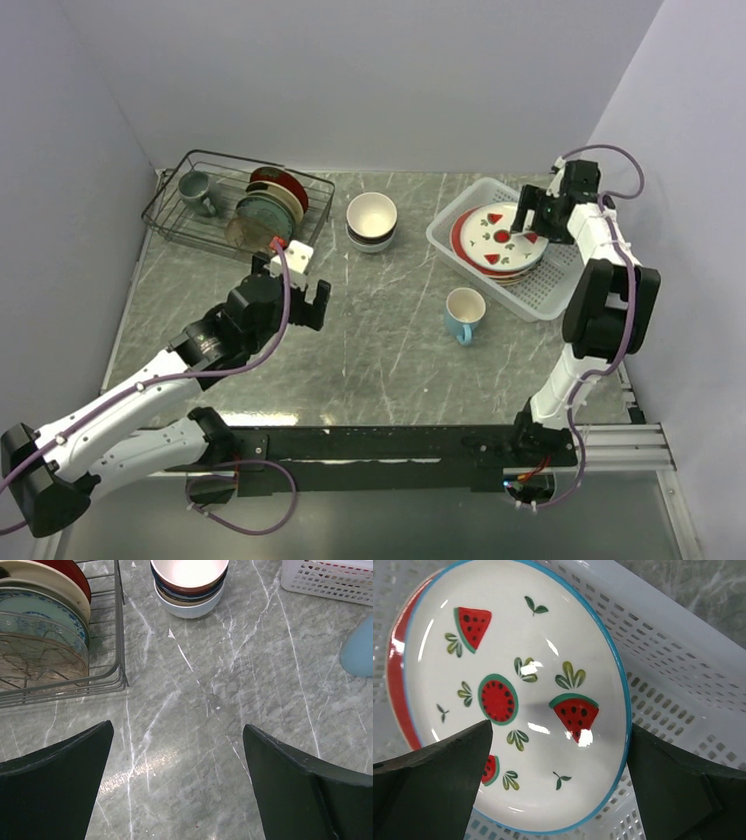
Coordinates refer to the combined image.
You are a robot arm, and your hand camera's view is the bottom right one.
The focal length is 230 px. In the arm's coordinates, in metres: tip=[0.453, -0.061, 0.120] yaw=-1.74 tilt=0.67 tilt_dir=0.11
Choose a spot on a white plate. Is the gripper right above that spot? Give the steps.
White plate: at (512, 694)
Going straight down, the gripper lands at: (556, 725)
Error right in the image ~ -0.033 m
Error up in the image ~ 0.018 m
Image right, in the arm's axes = (cos(yaw), sin(yaw)) = (cos(-1.74), sin(-1.74)) = (-0.168, -0.986)
Image up, in the arm's axes = (-sin(yaw), cos(yaw)) = (0.986, -0.168)
Move = error right * image right + error up * image up = -0.033 * (-0.168, -0.986) + 0.018 * (0.986, -0.168) = (0.023, 0.030) m
Target = tip + move = (0.453, -0.061) + (0.023, 0.030) = (0.476, -0.031) m
Distance to move = sqrt(0.023**2 + 0.030**2) = 0.038 m
Lined up (within 0.02 m)? 0.038 >= 0.02, so no
